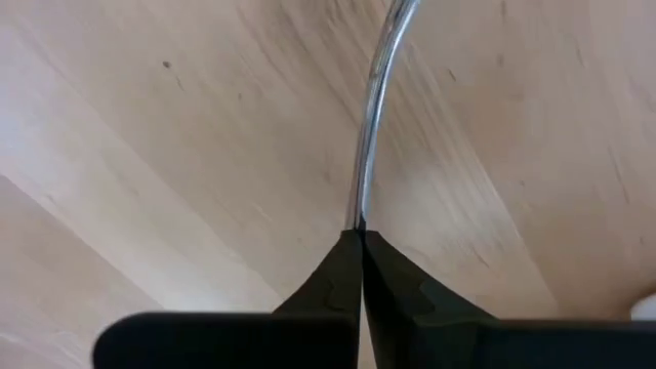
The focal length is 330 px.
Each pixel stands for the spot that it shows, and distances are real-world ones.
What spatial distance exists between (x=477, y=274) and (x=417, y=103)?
2.85 inches

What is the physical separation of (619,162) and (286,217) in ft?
0.365

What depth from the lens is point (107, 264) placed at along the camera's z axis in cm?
13.1

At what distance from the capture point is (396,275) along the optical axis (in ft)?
0.243

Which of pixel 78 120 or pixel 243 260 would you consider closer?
pixel 78 120

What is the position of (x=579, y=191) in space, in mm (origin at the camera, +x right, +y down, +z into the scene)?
(84, 2, 110)

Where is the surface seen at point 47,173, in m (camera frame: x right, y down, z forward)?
(-0.098, -0.004, 0.114)

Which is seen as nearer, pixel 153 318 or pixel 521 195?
pixel 153 318

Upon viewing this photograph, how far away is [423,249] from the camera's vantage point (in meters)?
0.123

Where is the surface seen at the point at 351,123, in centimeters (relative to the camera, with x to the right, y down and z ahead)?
(0.7, -1.9, 10.3)

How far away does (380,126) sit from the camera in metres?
0.103

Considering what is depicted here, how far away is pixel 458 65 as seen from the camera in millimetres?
94

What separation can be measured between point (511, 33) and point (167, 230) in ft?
0.424

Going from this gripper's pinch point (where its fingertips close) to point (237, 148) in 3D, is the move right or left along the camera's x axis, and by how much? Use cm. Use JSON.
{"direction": "left", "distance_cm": 4.0}

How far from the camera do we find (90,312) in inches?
5.64

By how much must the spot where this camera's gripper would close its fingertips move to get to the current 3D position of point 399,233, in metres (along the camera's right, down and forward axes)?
(0.015, -0.001, 0.011)

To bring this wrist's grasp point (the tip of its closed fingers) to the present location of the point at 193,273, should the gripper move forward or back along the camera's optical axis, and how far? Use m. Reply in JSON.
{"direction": "forward", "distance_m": 0.023}

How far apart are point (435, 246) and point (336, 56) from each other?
0.247ft

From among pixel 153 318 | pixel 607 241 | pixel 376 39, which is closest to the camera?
pixel 153 318

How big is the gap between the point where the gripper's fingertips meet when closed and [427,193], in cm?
2.8

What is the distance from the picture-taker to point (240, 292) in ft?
0.445

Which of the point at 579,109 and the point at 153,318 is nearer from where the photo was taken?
the point at 153,318

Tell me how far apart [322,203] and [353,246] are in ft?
0.095

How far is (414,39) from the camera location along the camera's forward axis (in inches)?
3.61

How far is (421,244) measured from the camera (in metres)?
0.122

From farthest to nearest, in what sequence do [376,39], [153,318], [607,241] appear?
[607,241] > [376,39] > [153,318]

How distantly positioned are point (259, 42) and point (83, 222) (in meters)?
0.095
